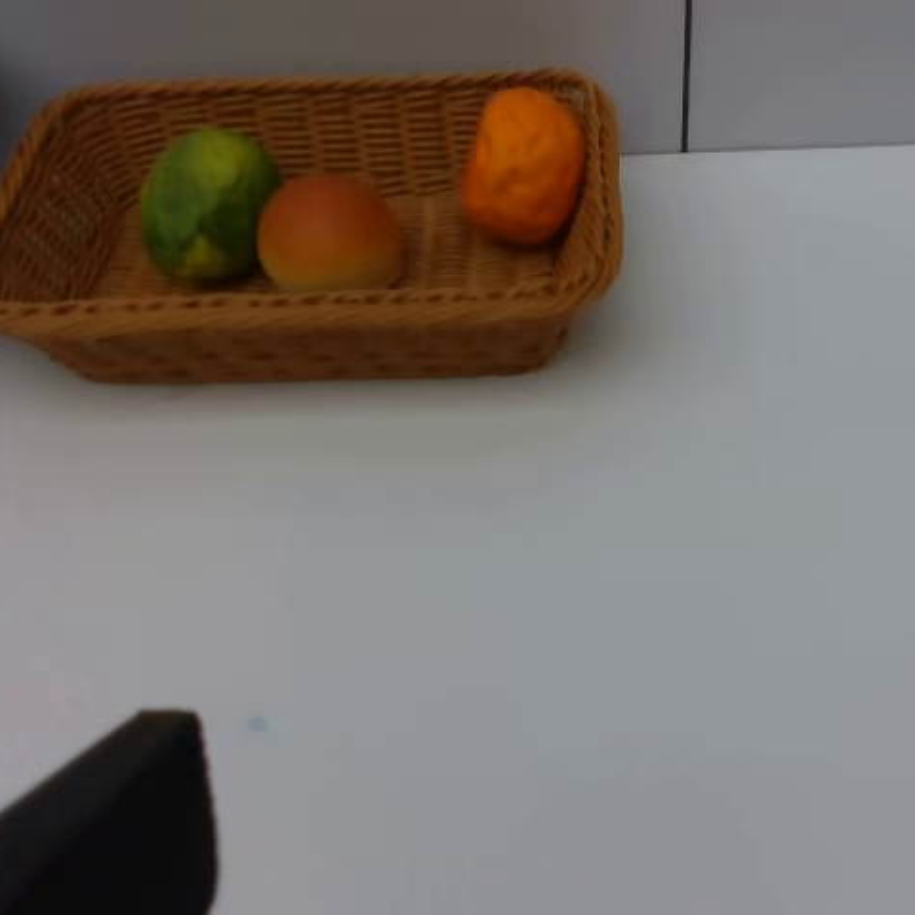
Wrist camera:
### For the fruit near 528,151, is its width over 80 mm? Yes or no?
No.

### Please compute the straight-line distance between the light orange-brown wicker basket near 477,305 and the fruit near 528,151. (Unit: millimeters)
Best guess: 105 mm.

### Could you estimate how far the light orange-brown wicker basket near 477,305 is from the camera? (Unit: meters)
It's about 0.482 m away.

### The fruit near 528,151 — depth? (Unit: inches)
21.5 in.

